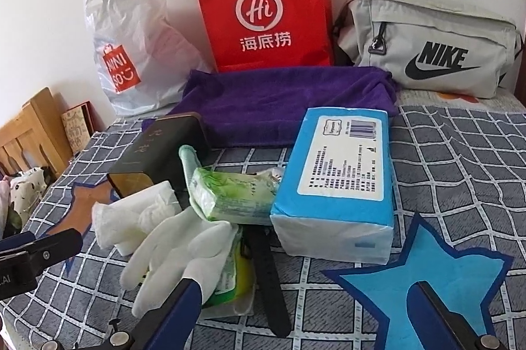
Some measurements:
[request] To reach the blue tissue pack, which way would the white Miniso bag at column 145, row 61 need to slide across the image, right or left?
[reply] Right
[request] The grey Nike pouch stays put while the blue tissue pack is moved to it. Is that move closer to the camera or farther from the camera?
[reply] Farther
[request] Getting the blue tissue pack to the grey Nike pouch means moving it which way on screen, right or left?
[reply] Right
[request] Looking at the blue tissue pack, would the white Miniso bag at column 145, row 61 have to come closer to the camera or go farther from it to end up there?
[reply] Closer
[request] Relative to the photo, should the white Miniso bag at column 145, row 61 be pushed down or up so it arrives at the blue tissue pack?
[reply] Down
